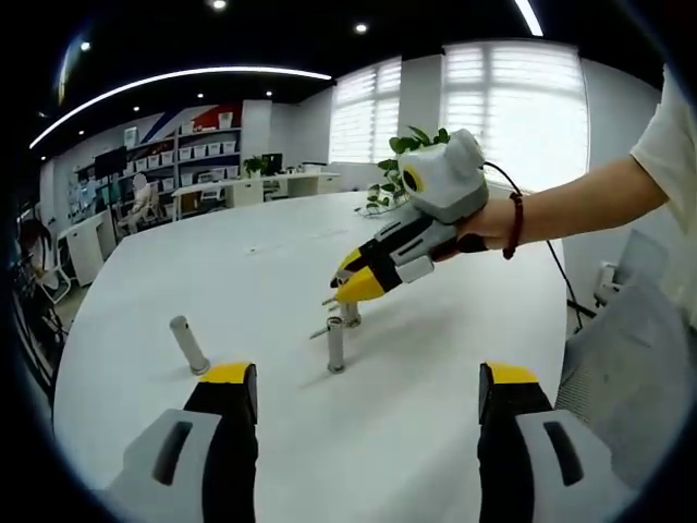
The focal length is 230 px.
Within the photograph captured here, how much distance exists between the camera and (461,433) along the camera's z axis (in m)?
0.15

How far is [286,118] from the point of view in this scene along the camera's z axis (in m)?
4.35

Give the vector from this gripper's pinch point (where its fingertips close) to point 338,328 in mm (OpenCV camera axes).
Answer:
(-26, -5, 73)

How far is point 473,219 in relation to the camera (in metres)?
0.20

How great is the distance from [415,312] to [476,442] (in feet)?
0.65

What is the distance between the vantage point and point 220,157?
369.4cm

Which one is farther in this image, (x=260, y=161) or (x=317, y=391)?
(x=260, y=161)

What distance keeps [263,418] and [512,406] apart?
0.614ft

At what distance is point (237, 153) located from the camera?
12.803 feet

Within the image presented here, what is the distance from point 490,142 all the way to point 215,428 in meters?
2.67

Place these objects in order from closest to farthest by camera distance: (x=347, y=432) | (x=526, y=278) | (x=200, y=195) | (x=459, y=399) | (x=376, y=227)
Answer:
(x=347, y=432) < (x=459, y=399) < (x=526, y=278) < (x=376, y=227) < (x=200, y=195)

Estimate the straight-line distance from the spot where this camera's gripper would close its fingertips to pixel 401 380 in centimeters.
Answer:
11.0

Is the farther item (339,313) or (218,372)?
(339,313)

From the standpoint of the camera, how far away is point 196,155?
3.32m

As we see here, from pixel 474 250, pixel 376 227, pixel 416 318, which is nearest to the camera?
pixel 474 250

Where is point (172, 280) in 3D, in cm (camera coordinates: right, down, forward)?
(-37.1, 2.9, 33.0)

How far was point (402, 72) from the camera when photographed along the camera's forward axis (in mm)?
2299

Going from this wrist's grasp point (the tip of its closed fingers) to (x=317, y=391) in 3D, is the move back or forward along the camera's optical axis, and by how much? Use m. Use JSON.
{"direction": "forward", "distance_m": 0.072}

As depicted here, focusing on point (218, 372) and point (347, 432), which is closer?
point (218, 372)

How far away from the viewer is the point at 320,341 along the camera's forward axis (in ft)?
0.82

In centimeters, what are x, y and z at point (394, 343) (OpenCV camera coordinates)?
(3.5, 9.0, 25.3)

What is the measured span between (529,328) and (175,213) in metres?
3.26

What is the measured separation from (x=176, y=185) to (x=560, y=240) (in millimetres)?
5515

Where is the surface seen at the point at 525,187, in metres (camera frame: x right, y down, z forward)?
(1.592, -0.770, 1.786)

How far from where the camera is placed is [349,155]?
3616 mm

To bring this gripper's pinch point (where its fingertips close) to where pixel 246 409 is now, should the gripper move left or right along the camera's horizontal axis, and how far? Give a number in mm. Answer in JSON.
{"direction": "left", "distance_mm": 49}

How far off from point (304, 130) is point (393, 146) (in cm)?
457.6
